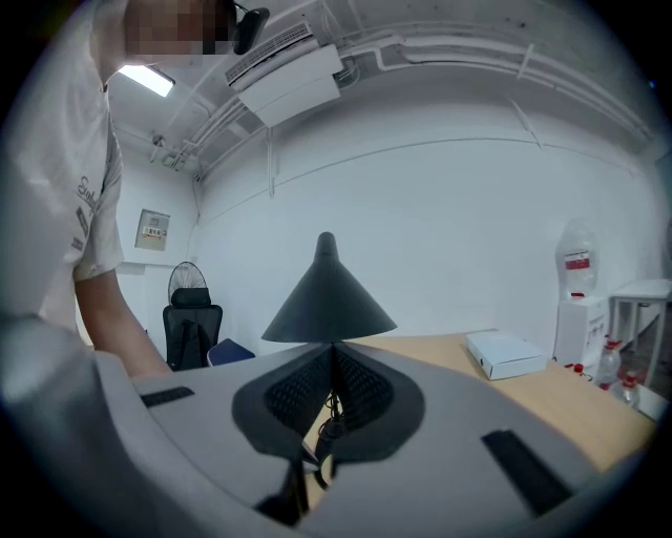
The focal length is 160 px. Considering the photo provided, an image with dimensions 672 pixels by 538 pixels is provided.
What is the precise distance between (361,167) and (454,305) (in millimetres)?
1215

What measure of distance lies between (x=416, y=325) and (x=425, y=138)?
1435 millimetres

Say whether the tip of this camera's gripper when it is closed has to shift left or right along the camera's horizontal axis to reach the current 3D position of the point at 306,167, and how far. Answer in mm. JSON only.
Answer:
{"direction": "left", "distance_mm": 280}

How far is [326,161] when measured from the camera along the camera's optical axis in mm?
1282

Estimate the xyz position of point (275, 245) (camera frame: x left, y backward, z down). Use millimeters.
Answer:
(560, -1404, -192)

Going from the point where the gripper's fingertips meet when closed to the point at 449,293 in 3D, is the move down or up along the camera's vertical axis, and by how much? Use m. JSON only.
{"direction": "down", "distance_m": 0.123}

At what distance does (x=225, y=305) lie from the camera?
164.5 cm

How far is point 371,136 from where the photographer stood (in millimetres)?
1146

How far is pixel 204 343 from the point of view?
89.9cm

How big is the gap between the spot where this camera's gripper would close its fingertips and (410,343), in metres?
0.943

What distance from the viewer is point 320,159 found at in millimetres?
1313

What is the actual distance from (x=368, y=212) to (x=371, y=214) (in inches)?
1.16

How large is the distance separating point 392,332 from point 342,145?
1.603 meters

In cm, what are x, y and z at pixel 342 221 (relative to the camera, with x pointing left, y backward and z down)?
(-5.1, -117.7, -34.2)

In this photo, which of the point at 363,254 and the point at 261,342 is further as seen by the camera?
the point at 261,342

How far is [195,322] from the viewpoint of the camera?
0.983 meters

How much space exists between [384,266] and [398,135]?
1121 mm

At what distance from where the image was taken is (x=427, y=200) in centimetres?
95.7

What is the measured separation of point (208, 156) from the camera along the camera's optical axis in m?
1.835

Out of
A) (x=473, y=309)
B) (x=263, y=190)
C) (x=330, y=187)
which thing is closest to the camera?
(x=473, y=309)

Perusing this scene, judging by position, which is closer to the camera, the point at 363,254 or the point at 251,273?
the point at 363,254

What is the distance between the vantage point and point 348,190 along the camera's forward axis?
1182 mm

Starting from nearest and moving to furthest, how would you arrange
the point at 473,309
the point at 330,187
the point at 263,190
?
the point at 473,309 → the point at 330,187 → the point at 263,190

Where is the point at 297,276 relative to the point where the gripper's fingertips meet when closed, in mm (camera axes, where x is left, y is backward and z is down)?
(311, -1179, 37)

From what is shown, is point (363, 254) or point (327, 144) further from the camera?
point (327, 144)

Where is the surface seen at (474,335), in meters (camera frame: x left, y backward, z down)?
(-0.687, -0.602, 0.347)

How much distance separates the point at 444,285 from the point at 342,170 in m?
1.167
